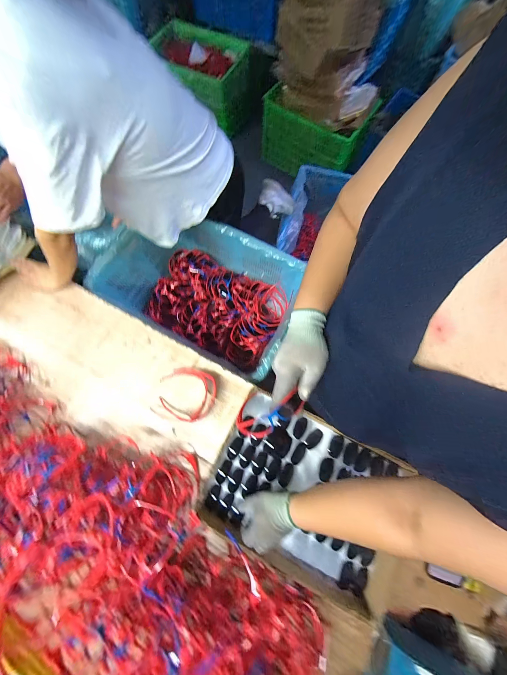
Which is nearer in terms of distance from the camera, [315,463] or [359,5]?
[315,463]

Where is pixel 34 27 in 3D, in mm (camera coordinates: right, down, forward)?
(-274, -389, 286)

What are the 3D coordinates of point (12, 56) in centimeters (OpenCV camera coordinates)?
(-30.6, -35.6, 29.0)

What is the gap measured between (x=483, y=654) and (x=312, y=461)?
47.1cm

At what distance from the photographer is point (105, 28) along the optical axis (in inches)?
13.78

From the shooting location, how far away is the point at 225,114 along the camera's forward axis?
181.4 cm

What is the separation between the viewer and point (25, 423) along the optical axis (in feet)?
1.843

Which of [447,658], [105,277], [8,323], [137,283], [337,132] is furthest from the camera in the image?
[337,132]

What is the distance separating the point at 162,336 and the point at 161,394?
16.5 centimetres

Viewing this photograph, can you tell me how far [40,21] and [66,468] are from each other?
27.78 inches

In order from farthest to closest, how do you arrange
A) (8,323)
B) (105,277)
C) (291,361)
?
(105,277)
(8,323)
(291,361)

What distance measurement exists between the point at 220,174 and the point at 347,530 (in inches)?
33.83

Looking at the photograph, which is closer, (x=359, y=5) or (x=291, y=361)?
(x=291, y=361)

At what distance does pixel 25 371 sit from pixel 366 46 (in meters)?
2.428

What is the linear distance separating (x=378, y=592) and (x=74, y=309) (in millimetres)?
1058

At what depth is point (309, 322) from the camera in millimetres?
351

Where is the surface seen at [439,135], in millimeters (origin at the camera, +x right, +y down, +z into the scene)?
(163, -178, 201)

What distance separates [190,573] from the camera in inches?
20.26

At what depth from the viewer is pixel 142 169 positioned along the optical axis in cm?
50.5

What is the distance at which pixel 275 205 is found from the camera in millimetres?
1132

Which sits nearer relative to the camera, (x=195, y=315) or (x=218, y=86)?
(x=195, y=315)

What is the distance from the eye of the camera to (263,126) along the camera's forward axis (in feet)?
5.016

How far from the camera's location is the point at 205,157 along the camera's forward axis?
58.4cm
